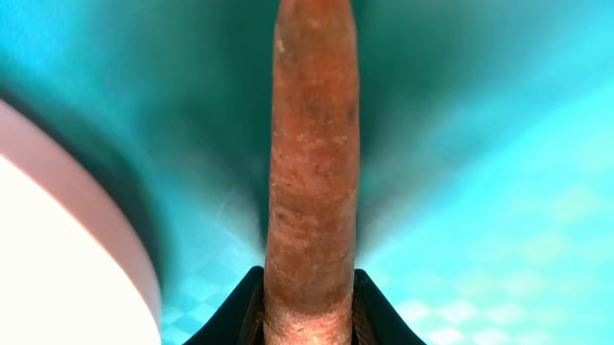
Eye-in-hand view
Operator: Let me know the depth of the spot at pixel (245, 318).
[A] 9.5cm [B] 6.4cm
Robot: B
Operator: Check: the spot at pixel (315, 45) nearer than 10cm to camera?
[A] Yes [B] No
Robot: A
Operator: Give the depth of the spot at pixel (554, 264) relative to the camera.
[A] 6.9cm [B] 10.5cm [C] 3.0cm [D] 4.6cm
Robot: B
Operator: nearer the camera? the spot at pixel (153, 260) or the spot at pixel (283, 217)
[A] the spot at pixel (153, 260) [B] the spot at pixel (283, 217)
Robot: B
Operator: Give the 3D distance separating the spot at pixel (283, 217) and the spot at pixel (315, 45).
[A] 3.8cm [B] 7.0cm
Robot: A
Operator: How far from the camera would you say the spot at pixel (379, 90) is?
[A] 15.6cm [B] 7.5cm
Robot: B
